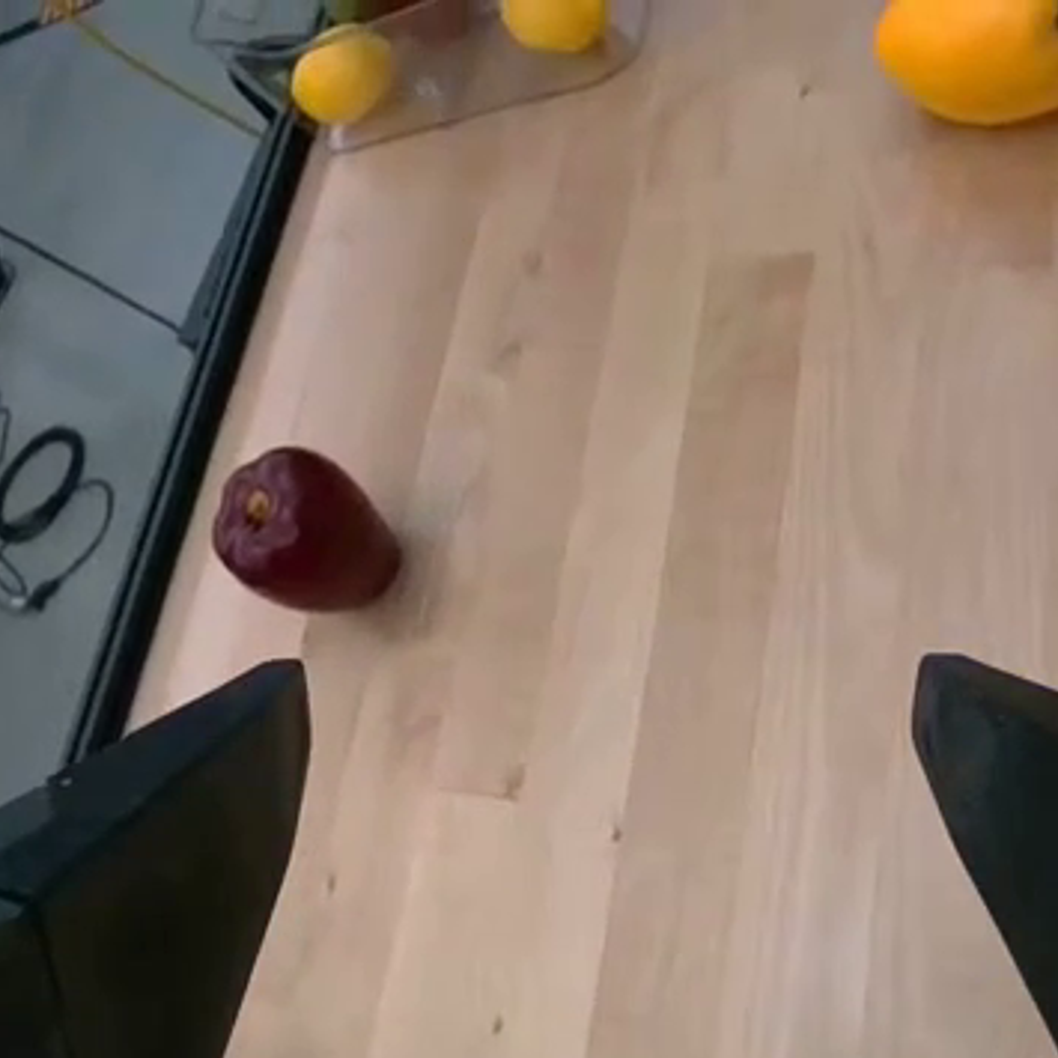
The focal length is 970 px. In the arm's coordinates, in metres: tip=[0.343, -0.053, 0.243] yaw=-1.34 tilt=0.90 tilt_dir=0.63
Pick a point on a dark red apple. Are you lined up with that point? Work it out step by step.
Dark red apple: pixel (302, 534)
Going straight down, the gripper lands at: (893, 916)
Offset right in the image: about -0.208 m
Offset up in the image: about 0.157 m
Image right, in the arm's axes = (cos(yaw), sin(yaw)) = (cos(-1.34), sin(-1.34)) = (0.229, -0.973)
Image up, in the arm's axes = (-sin(yaw), cos(yaw)) = (0.973, 0.229)
Move = offset right * image right + offset up * image up = -0.208 * (0.229, -0.973) + 0.157 * (0.973, 0.229) = (0.105, 0.238) m
Target = tip + move = (0.343, -0.053) + (0.105, 0.238) = (0.448, 0.185) m
Length of the move = sqrt(0.105^2 + 0.238^2) = 0.260 m
Lined up (within 0.02 m)? 0.260 >= 0.02, so no
